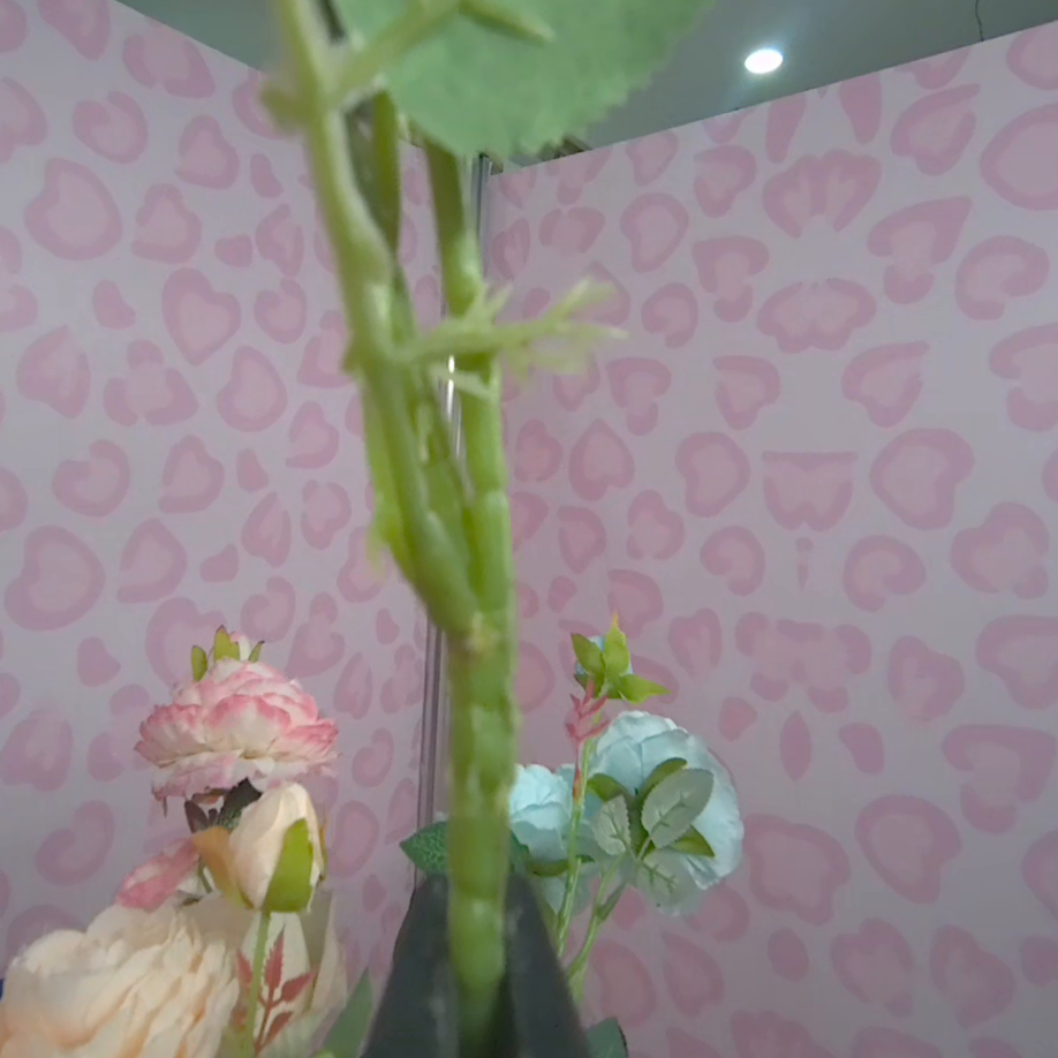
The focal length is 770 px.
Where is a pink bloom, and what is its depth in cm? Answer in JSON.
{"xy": [242, 724], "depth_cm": 28.9}
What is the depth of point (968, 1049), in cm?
56.2
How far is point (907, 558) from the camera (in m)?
0.60
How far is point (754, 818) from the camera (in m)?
0.67
